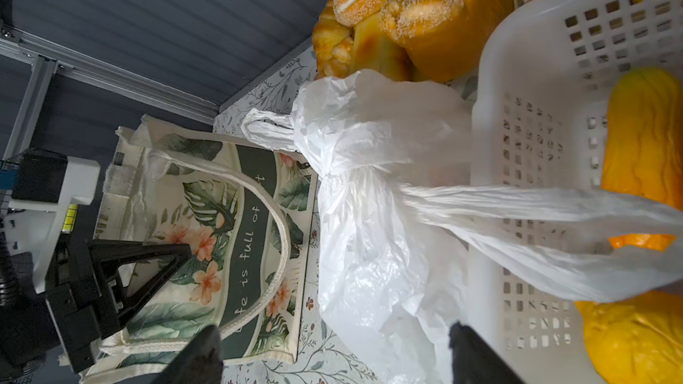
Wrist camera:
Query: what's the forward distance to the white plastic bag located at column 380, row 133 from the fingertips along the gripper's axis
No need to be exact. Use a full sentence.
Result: The axial distance from the jaws to the white plastic bag located at column 380, row 133 is 13 centimetres.
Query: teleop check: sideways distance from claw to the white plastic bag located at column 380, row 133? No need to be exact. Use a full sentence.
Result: The arm's lateral step to align the jaws with the white plastic bag located at column 380, row 133 is 3 centimetres to the right.
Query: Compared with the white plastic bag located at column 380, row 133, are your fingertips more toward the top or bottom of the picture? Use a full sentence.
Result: The fingertips are closer to the bottom edge than the white plastic bag located at column 380, row 133.
